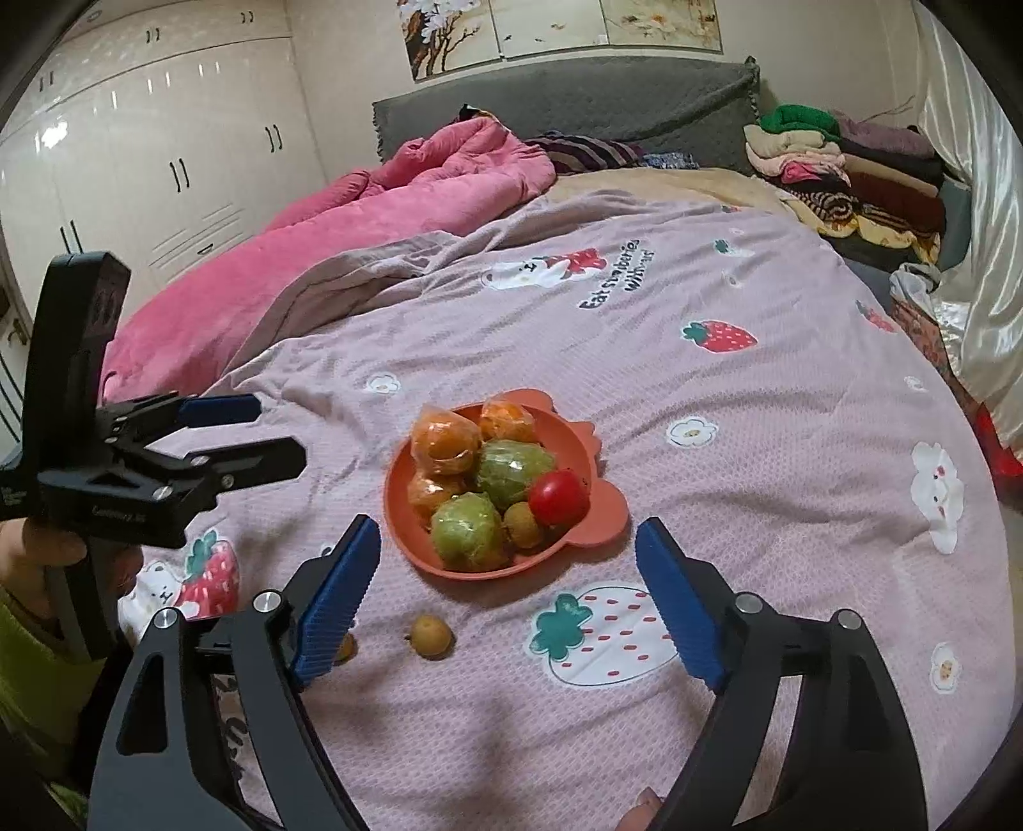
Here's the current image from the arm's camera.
1. From this photo, how wide is the red tomato located at (559, 500)?
1.3 inches
2. Tell me how far it is between the red tomato located at (559, 500) and the bowl located at (573, 442).
2.5 inches
3. For this image, determine the depth of the pink quilt located at (456, 180).
29.7 inches
